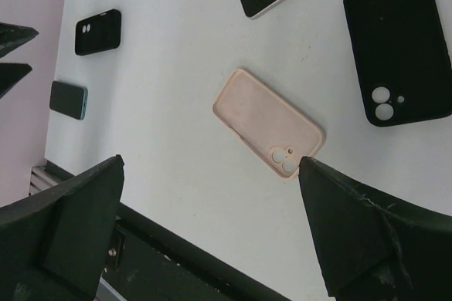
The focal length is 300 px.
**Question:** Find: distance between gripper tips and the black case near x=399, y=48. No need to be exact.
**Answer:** ~0.25 metres

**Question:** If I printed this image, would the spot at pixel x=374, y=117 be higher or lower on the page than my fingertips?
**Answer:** higher

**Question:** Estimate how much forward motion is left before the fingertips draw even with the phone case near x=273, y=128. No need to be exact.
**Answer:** ~0.15 metres

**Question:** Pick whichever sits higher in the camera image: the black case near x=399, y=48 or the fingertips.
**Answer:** the black case near x=399, y=48

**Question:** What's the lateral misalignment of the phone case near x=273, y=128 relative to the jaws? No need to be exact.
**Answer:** 0.08 metres right

